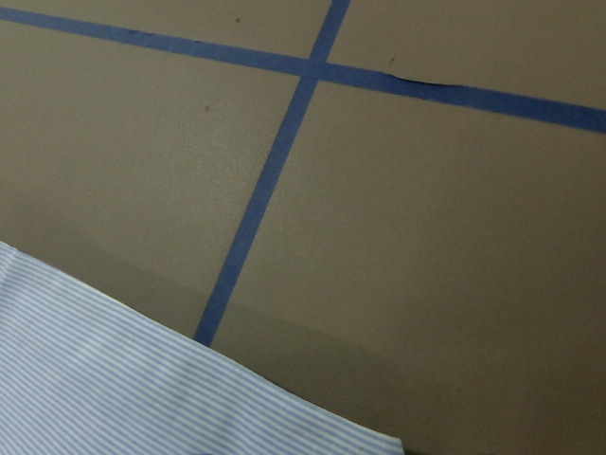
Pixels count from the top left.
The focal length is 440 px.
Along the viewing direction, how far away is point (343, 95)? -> 21.3 centimetres
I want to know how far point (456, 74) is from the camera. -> 19.7 centimetres
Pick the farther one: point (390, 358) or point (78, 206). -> Point (78, 206)
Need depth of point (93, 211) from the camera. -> 24.7 centimetres
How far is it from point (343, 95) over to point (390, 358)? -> 12.4 centimetres
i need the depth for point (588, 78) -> 17.8 centimetres
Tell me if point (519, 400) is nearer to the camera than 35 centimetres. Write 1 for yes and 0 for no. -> 1
